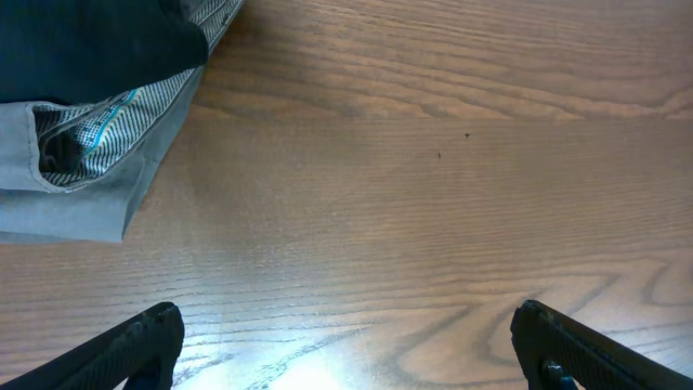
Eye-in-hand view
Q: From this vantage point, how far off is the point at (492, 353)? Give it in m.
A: ~0.339 meters
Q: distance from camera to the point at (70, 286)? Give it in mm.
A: ~238 millimeters
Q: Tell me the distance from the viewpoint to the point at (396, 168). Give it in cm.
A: ~31.9 centimeters
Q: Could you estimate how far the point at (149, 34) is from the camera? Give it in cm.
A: ~17.9 centimeters
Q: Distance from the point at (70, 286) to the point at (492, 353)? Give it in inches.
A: ~14.0 inches
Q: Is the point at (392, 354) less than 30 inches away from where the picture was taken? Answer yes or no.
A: Yes
